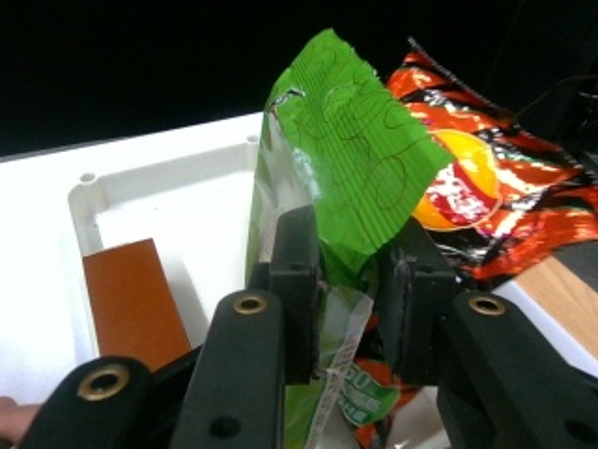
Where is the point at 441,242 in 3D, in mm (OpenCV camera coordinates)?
(75, 9, 211)

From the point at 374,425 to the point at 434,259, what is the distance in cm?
19.7

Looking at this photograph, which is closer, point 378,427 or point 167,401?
point 167,401

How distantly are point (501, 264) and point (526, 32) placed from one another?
4.213ft

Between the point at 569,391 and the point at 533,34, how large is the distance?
1.42 meters

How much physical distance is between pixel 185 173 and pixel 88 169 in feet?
0.36

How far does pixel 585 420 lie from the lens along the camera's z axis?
48 millimetres

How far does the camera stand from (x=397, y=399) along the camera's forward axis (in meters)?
0.23

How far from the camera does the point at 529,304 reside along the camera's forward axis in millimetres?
343

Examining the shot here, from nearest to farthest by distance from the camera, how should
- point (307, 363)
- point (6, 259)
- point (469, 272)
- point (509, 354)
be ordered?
point (509, 354), point (307, 363), point (469, 272), point (6, 259)

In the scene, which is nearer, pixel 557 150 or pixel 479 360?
pixel 479 360

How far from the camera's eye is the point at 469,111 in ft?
0.73

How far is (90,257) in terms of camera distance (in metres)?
0.28

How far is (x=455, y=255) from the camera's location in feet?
0.68

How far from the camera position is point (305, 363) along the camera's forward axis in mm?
81

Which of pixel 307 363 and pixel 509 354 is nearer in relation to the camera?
pixel 509 354

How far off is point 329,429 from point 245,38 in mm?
874

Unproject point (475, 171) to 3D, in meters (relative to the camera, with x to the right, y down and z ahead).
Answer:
(0.092, -0.028, 0.210)

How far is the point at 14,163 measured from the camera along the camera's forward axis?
428 mm

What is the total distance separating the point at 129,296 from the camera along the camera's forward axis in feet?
0.85

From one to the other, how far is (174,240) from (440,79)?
0.25 metres

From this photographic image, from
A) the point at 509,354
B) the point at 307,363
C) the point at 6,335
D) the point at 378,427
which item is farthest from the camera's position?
the point at 6,335

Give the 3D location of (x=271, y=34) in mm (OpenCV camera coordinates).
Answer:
(-63, -446, 951)
